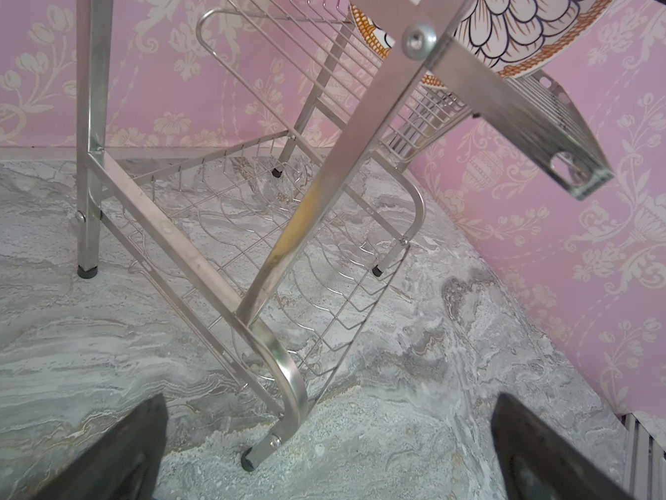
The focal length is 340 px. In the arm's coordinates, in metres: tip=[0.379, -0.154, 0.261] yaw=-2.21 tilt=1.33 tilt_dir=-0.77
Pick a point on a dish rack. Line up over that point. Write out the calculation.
Dish rack: at (271, 259)
Where the gripper would land: below the picture
Offset right in the picture ≈ -0.009 m
Offset up in the picture ≈ 0.088 m
Picture right, in the arm's axes = (cos(yaw), sin(yaw)) = (cos(-2.21), sin(-2.21)) = (-0.597, -0.803)
Picture up, in the arm's axes = (-sin(yaw), cos(yaw)) = (0.803, -0.597)
Move = offset right × picture right + offset up × picture up = -0.009 × (-0.597, -0.803) + 0.088 × (0.803, -0.597) = (0.076, -0.045) m
Goal = tip + move = (0.379, -0.154) + (0.076, -0.045) = (0.455, -0.199) m
Length of the move = √(0.076² + (-0.045)²) = 0.088 m
Lined up to begin with (within 0.02 m)? 0.088 ≥ 0.02, so no
